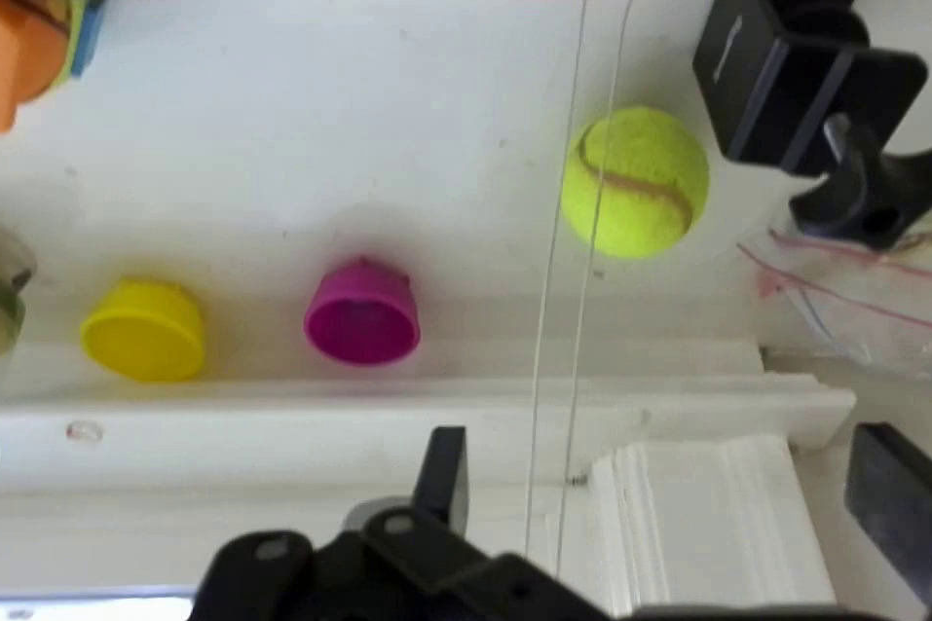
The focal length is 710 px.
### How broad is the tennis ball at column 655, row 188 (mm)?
62 millimeters, roughly.

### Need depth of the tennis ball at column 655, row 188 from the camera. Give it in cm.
Depth: 29.7 centimeters.

